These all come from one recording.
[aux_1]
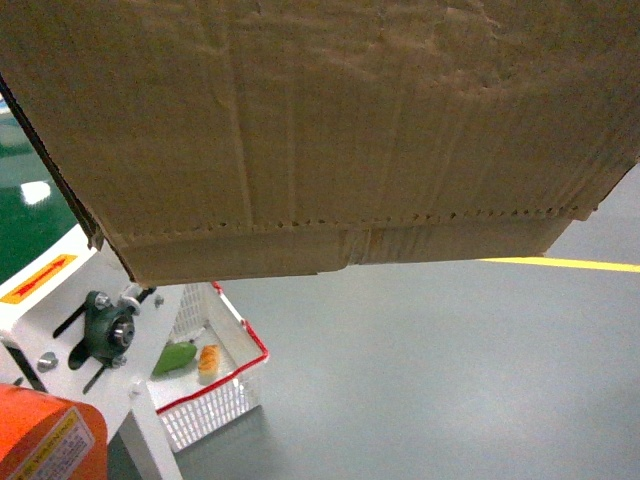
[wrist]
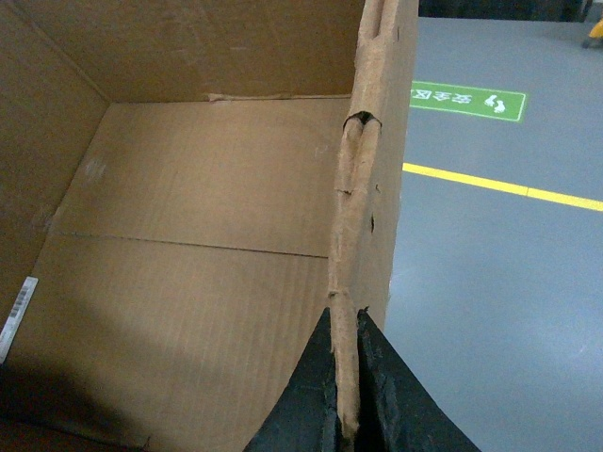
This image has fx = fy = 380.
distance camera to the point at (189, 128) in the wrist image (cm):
35.2
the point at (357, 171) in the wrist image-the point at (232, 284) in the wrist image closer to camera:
point at (357, 171) in the wrist image
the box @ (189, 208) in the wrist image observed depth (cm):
31.7
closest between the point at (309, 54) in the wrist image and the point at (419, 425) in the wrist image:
point at (419, 425) in the wrist image
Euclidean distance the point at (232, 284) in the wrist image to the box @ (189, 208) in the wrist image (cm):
8.3
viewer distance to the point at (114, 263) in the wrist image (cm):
31.1
